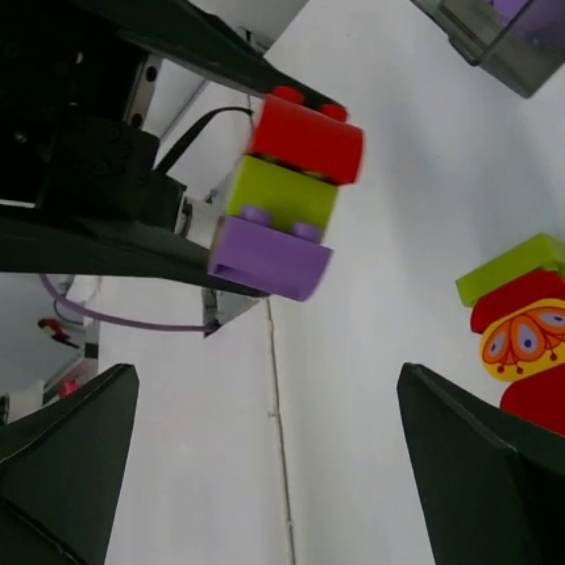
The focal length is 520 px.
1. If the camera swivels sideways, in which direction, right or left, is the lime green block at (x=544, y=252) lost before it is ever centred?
left
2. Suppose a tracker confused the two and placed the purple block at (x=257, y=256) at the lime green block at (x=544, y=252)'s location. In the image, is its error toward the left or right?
right
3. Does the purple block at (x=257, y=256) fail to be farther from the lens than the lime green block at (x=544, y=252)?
yes
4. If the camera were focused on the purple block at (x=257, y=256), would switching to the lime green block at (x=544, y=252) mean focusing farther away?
yes
